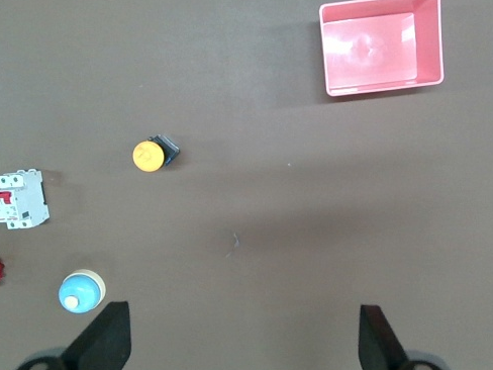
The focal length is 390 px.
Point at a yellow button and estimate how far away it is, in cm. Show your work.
Location: (146, 155)
Opposite edges: (137, 145), (159, 167)
Apparent size = sqrt((159 - 137)^2 + (167 - 145)^2) = 31 px
Physical size: about 3.9 cm
Depth = focal length * physical size / apparent size = 390 * 3.9 / 31 = 49.1 cm
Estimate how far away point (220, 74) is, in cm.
54.7
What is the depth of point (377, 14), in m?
0.521
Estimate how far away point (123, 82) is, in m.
0.549
